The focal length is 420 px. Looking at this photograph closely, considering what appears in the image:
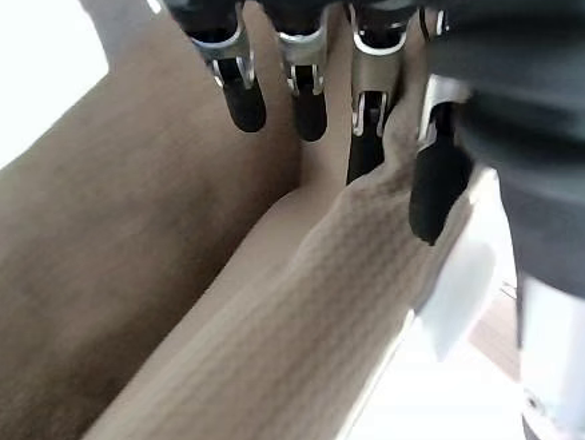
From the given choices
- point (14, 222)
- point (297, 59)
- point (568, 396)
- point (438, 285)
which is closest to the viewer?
point (568, 396)

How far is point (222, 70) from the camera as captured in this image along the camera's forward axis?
0.458 feet

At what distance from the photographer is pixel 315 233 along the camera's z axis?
0.410 feet

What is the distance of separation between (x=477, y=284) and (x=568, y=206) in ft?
0.172

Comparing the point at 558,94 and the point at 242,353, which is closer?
the point at 558,94

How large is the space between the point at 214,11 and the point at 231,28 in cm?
1.1

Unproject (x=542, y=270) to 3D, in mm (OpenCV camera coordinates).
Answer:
(41, 8, 65)

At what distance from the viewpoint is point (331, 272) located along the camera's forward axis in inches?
4.59

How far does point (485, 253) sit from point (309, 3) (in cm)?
6.9

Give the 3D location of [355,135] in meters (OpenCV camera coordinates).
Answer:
(0.024, -0.031, 0.156)

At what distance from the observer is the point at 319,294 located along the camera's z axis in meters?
0.114

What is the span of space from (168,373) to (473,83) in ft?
0.333

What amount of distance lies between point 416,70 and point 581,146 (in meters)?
0.089

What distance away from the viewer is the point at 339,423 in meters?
0.099

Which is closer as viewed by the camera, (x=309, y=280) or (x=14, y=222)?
(x=309, y=280)

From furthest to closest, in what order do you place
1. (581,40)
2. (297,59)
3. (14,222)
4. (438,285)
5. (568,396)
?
1. (14,222)
2. (297,59)
3. (438,285)
4. (568,396)
5. (581,40)

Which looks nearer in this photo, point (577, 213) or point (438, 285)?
point (577, 213)

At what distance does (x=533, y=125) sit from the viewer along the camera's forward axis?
2.23 inches

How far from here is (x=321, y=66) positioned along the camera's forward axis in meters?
0.151

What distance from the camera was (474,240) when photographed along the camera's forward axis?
9.8 cm

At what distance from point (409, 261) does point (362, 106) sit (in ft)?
0.200

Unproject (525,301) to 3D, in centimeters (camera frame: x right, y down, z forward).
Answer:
(4.2, 1.5, 7.3)

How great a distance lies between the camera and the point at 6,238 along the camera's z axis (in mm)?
207
